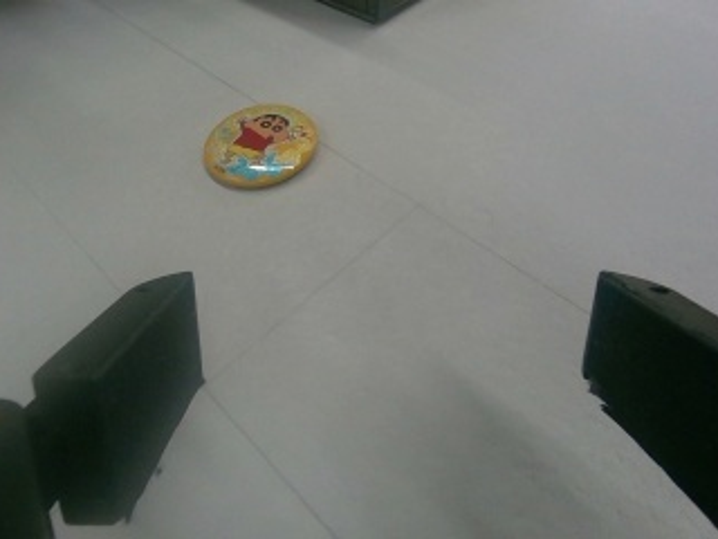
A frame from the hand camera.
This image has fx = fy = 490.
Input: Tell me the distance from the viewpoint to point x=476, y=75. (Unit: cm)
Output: From the lens, point x=476, y=75 is about 21.6 centimeters away.
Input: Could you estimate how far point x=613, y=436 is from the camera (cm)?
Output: As far as I can tell, point x=613, y=436 is 12.5 centimeters from the camera.
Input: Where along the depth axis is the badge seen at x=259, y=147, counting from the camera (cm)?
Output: The range from the camera to the badge seen at x=259, y=147 is 18.2 centimeters.
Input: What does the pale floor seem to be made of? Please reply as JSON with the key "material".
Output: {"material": "smooth tiles, possibly vinyl"}
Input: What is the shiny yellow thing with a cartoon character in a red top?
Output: It looks like a round cartoon badge.
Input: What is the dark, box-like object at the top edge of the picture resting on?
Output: It is resting on the pale tiled floor.
